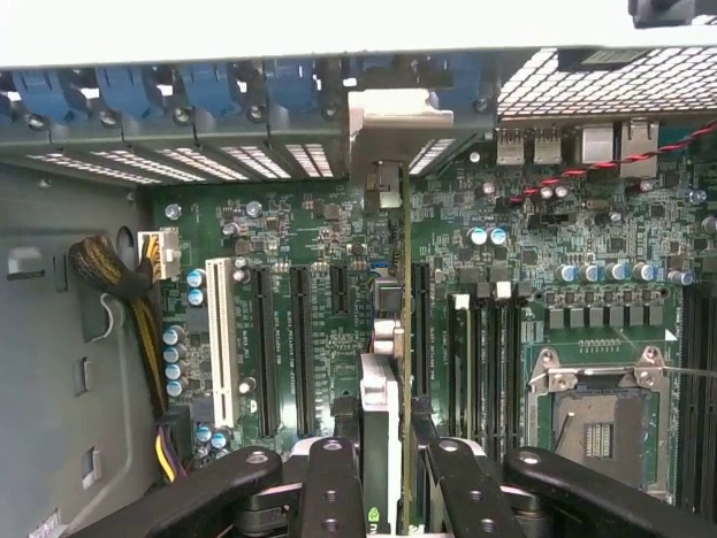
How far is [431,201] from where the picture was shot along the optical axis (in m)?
0.234

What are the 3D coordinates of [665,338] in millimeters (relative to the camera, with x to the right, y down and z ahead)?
(164, 37, 240)

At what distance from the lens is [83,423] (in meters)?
0.180

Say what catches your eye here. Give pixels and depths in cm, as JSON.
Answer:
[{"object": "gpu", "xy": [382, 433], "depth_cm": 13.0}, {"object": "empty processor socket", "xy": [595, 416], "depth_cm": 24.1}]

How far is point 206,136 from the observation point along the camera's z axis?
4.92 inches

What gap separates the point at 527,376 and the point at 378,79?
0.601ft

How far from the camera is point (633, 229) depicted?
235 millimetres

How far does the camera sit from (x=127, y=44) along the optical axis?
0.082 metres

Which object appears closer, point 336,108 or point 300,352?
point 336,108

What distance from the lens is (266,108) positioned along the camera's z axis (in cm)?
12.3

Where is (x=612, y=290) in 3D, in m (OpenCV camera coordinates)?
(0.134, 0.011, 0.237)

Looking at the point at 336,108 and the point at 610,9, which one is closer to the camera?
the point at 610,9

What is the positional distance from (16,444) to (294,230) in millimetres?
142

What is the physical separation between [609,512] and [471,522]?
0.092 ft

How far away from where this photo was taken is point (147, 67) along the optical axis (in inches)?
4.36

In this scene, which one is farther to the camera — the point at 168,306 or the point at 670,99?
the point at 168,306

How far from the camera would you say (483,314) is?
0.236 meters

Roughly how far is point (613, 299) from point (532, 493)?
176 mm
